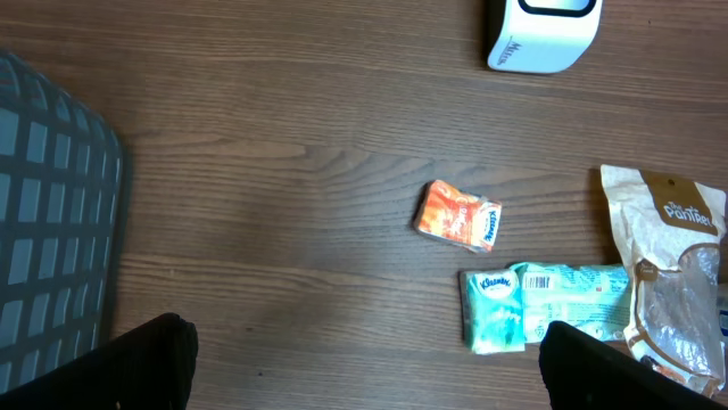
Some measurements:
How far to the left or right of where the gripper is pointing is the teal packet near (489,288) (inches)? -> 4.6 in to the right.
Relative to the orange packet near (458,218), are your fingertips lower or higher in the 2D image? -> Lower.
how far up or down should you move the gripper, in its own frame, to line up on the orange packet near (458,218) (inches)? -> 3.6 in down.
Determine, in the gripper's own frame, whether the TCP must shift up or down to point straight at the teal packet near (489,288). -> Down.
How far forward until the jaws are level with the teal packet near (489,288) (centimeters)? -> 20.6 cm.
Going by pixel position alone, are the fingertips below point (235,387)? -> No.
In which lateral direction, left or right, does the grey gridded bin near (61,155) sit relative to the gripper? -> Left.
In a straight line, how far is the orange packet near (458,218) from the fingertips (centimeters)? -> 26.8 cm.
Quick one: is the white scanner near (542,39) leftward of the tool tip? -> No.
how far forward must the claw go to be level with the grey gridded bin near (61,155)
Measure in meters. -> 0.161 m.
